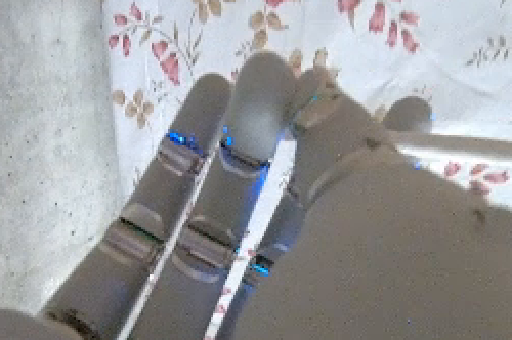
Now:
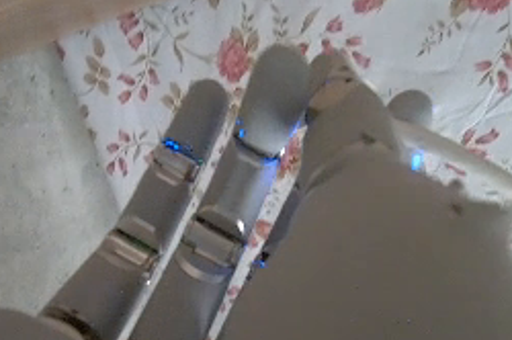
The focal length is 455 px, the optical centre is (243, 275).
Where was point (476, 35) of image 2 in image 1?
out of view
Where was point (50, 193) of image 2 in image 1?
[40, 41]
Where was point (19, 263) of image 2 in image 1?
out of view
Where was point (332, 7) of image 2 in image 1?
out of view
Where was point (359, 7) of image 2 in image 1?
out of view
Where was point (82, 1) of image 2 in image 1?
out of view
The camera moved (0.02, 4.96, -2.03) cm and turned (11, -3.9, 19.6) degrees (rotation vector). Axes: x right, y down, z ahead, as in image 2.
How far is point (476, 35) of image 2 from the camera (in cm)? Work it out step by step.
In image 1: out of view, so can't triangulate
Depth: about 51.4 cm
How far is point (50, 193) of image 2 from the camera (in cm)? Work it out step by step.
In image 1: (40, 41)
Lens distortion: small, but non-square pixels can throw off triangulation
Depth: about 73.0 cm
